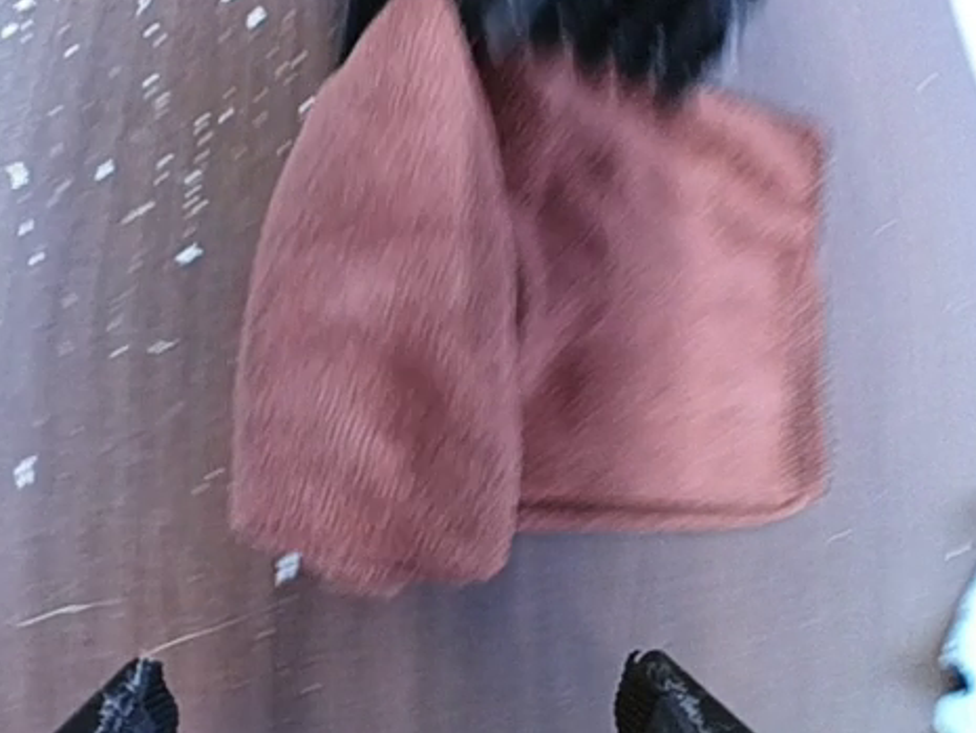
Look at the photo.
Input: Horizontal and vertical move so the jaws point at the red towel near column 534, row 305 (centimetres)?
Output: right 3.7 and up 1.5
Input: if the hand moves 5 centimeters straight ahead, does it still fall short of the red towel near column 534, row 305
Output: yes
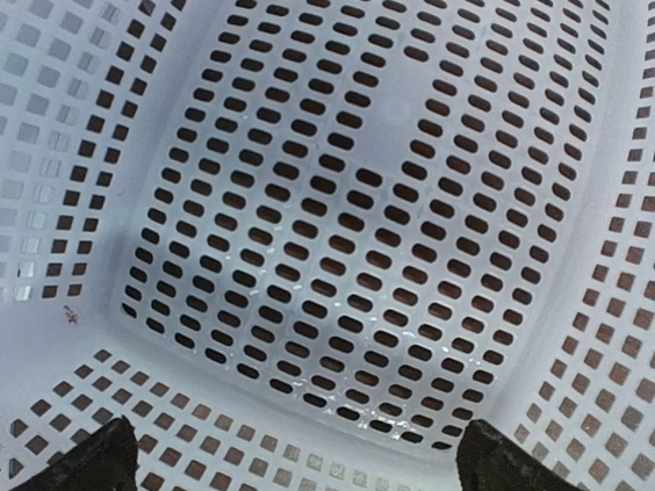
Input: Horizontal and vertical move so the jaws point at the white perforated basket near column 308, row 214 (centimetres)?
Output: right 0.4 and up 3.4
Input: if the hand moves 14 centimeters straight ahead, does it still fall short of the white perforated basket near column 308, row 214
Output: no
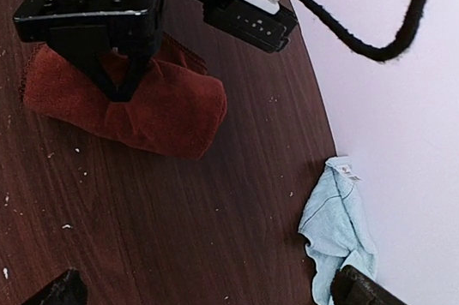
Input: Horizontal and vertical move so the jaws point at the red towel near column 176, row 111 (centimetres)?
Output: left 2.3 and up 1.8
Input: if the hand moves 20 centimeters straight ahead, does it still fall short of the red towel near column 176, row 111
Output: no
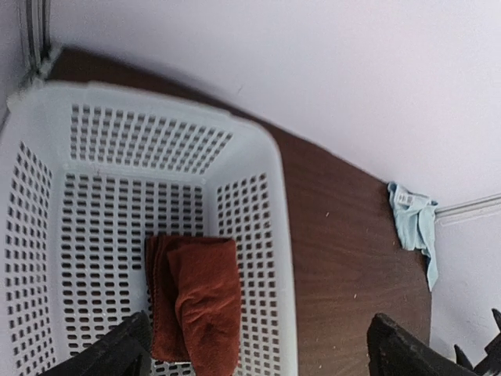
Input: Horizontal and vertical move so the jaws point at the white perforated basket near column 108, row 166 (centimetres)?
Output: left 17.0 and up 0.8
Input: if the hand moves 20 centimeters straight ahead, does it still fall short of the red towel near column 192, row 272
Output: no
